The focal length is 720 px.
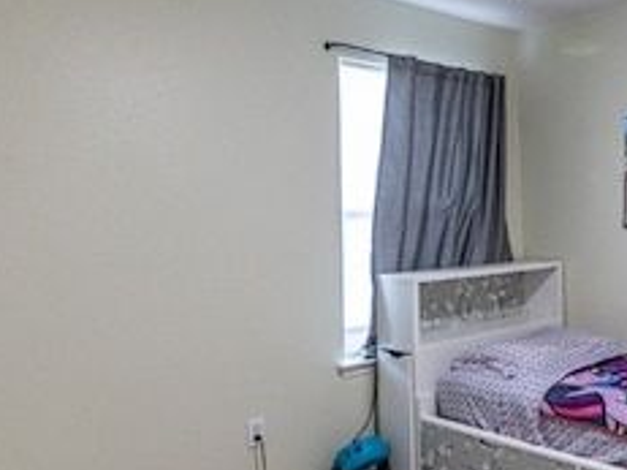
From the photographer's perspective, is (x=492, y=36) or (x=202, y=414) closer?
(x=202, y=414)

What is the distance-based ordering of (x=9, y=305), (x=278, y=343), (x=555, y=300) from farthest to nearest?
(x=555, y=300) > (x=278, y=343) > (x=9, y=305)

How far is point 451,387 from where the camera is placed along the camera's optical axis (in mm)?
3282

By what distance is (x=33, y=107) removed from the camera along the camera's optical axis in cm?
298

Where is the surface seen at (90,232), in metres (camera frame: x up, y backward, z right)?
(-0.02, -3.05, -0.78)

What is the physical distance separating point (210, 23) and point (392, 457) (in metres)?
2.13

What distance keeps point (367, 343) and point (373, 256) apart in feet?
1.46

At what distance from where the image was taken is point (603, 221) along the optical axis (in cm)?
385

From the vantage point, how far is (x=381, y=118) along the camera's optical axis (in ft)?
12.6

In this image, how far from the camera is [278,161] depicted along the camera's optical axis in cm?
349

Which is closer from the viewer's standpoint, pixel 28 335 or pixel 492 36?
pixel 28 335

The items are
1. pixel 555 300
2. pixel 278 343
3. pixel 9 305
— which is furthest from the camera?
pixel 555 300

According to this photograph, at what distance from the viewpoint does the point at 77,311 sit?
118 inches

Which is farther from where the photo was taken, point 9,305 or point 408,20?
point 408,20

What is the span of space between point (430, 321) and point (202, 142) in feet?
4.60

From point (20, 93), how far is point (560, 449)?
93.2 inches

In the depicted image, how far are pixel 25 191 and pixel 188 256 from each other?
0.61 metres

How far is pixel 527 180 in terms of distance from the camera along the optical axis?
14.3 feet

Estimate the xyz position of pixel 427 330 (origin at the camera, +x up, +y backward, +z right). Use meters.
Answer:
(-0.50, -3.69, 0.61)

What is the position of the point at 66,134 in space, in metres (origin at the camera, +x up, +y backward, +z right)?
(0.34, -3.03, -0.83)

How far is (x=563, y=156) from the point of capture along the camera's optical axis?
4.11 meters

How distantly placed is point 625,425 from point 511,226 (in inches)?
81.8

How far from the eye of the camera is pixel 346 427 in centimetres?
358
